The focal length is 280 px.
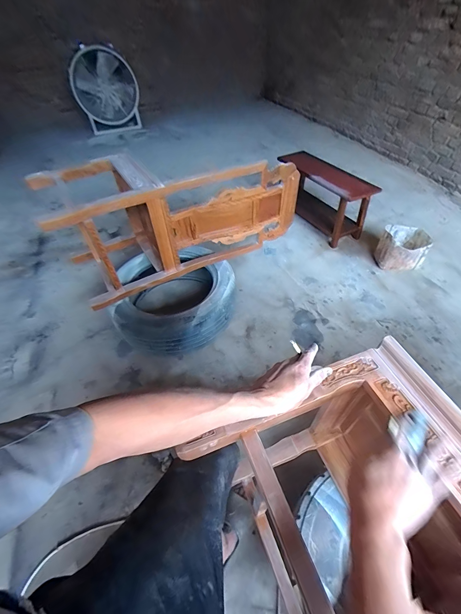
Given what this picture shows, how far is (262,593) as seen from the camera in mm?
723

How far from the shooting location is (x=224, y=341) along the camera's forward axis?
1264 mm

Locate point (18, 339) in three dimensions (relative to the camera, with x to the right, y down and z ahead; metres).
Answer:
(-1.017, 0.156, 1.346)

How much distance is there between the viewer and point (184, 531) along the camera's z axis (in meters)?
0.448

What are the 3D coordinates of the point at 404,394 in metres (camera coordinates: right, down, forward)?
(0.287, 0.143, 0.462)

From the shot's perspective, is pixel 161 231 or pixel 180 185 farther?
pixel 161 231

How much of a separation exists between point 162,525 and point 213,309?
0.776 meters

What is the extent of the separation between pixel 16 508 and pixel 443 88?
8.873ft

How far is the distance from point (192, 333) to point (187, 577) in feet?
2.583

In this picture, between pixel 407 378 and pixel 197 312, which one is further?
pixel 197 312

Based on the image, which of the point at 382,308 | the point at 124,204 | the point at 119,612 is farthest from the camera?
the point at 382,308

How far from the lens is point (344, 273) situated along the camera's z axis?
1521 mm

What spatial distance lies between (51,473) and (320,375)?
382 millimetres

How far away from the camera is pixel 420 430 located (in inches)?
16.29

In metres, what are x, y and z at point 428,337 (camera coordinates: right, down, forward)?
(0.847, 0.129, 1.200)

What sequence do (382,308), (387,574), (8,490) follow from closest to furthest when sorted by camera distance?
1. (8,490)
2. (387,574)
3. (382,308)

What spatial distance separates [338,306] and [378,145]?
70.18 inches

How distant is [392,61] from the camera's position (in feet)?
6.626

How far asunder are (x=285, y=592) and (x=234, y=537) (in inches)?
7.15

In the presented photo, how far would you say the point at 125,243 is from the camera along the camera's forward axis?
4.875 ft

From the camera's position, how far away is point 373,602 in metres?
0.266

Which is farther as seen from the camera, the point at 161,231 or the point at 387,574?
the point at 161,231

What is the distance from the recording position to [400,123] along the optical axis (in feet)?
6.975
